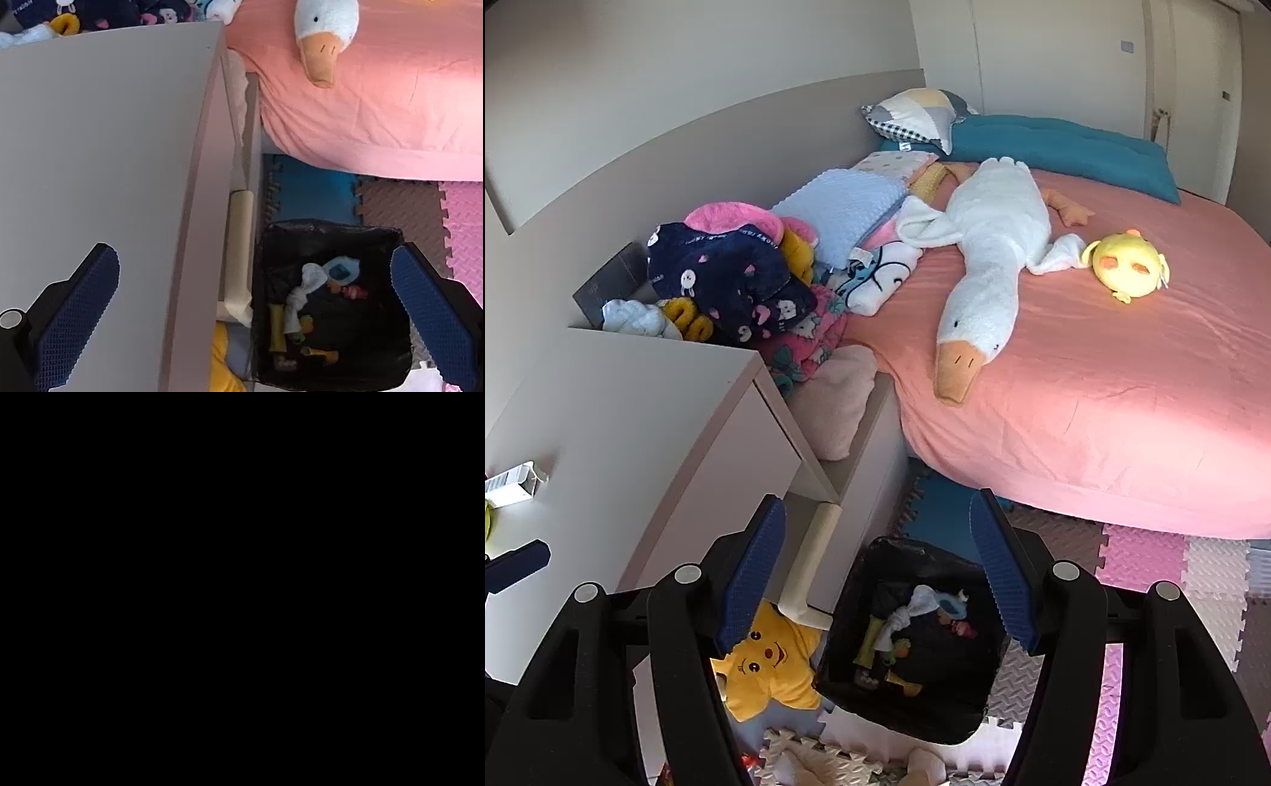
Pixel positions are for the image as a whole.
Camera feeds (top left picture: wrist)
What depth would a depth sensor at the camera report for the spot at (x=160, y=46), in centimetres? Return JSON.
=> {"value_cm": 27}
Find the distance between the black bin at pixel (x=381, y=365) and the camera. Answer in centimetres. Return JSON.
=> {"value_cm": 63}
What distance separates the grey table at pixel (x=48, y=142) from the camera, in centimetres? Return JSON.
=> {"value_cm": 24}
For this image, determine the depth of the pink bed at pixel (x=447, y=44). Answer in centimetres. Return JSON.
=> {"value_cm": 64}
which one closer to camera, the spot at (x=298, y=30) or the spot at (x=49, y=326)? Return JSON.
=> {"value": "spot at (x=49, y=326)"}
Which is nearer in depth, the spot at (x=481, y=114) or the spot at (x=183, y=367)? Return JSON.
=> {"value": "spot at (x=183, y=367)"}
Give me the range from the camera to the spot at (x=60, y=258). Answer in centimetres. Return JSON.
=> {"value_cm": 19}
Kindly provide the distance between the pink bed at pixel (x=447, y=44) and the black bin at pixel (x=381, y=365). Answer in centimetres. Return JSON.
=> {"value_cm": 76}
